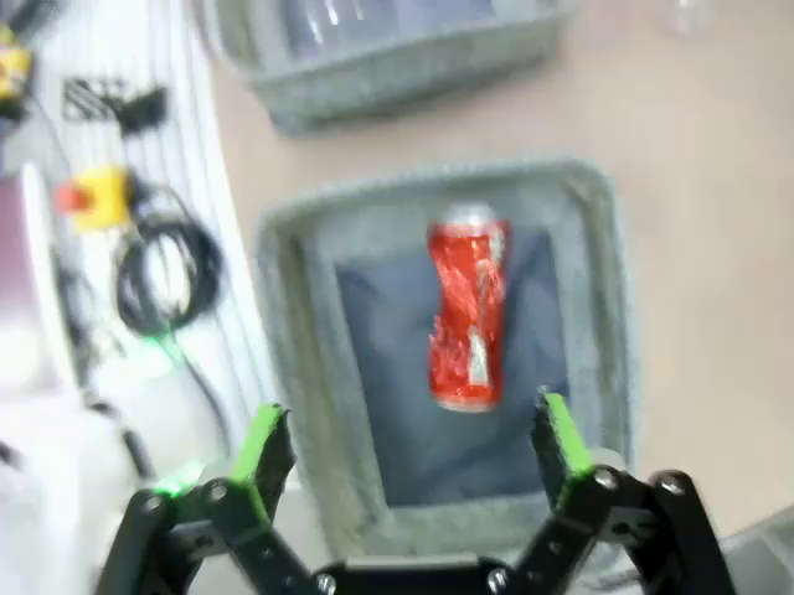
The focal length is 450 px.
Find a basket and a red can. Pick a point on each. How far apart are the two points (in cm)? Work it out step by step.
Basket: at (292, 324), depth ~ 29.4 cm
Red can: at (467, 314), depth ~ 29.0 cm
Offset in the image plane ~ 11.5 cm
Depth offset = 29.4 - 29.0 = 0.4 cm
Distance = sqrt(offset in the image plane**2 + depth offset**2) = sqrt(11.5**2 + 0.4**2) = 11.5 cm
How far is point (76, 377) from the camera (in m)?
0.513
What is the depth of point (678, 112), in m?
0.288
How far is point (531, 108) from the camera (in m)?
0.306
